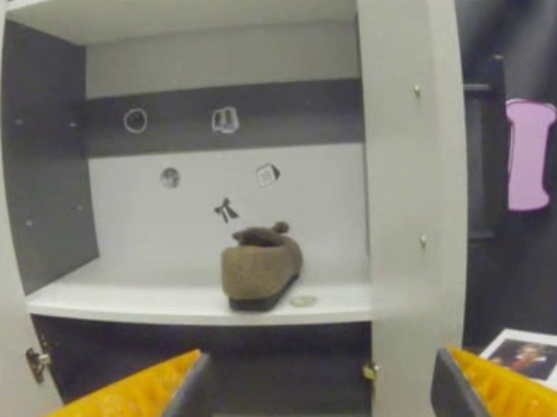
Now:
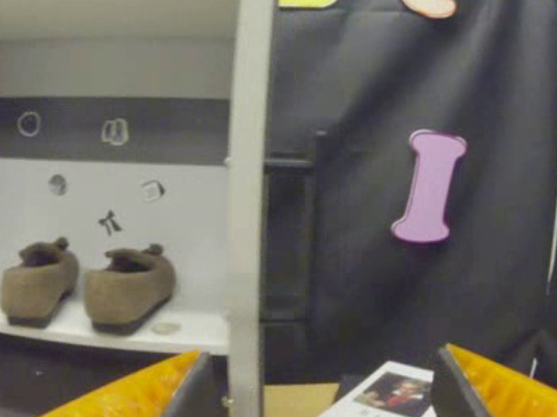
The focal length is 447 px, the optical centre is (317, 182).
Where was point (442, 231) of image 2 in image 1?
[543, 198]
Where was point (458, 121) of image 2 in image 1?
[546, 88]
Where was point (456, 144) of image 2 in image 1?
[548, 111]
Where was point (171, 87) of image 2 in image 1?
[277, 72]
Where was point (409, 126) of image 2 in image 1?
[502, 96]
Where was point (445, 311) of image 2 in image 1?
[555, 277]
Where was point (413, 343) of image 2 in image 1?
[525, 314]
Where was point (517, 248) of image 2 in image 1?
out of view
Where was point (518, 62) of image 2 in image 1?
out of view
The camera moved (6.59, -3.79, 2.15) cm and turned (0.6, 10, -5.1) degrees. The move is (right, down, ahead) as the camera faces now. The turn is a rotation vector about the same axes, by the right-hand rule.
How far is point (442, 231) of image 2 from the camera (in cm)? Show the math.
Match in image 1: (543, 198)
Lens distortion: too large to triangulate
Estimated depth ≈ 104.8 cm
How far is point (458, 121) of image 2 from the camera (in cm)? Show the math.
Match in image 1: (546, 88)
Lens distortion: too large to triangulate
Estimated depth ≈ 106.7 cm
